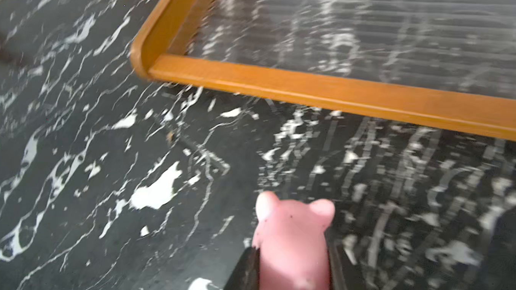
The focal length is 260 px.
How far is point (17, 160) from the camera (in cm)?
22.1
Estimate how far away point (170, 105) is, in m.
0.21
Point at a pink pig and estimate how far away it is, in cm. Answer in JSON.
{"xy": [289, 239], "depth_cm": 8.1}
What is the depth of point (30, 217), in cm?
19.3
